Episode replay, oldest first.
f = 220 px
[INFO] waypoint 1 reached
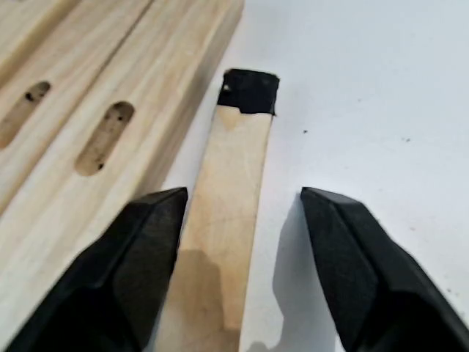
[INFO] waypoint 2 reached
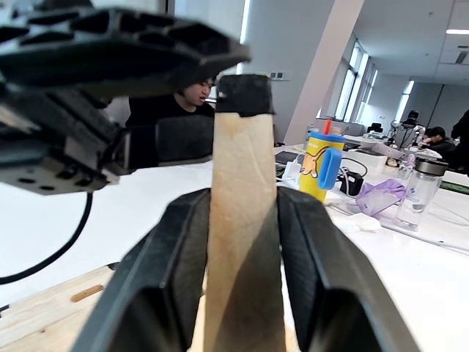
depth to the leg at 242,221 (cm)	8.5
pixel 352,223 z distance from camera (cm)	55.5
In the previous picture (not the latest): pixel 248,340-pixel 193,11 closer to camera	pixel 248,340
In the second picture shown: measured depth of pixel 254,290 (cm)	8.0
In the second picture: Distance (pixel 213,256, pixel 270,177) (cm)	3.8
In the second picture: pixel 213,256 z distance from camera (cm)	8.3
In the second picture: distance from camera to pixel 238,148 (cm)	9.4
